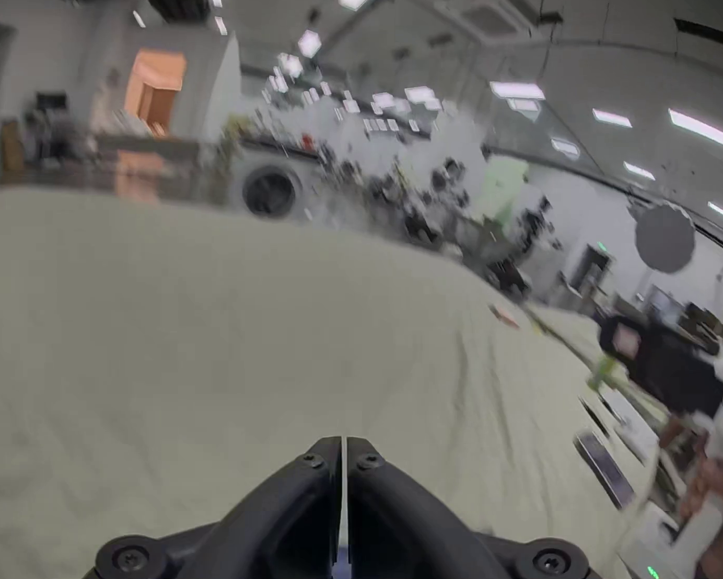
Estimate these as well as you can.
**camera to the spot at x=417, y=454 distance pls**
Roughly 309 millimetres from the viewpoint.

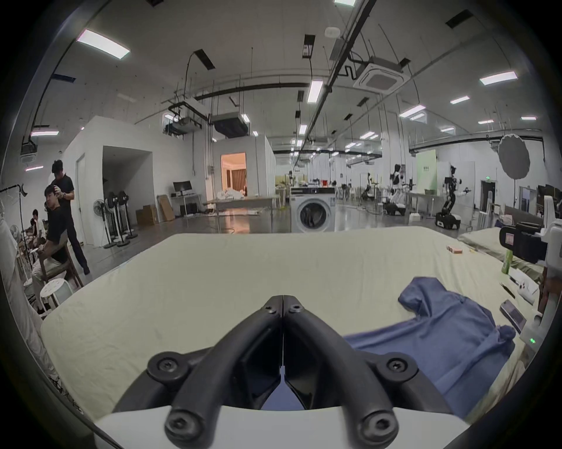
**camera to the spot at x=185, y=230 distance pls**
Roughly 3510 millimetres from the viewpoint.

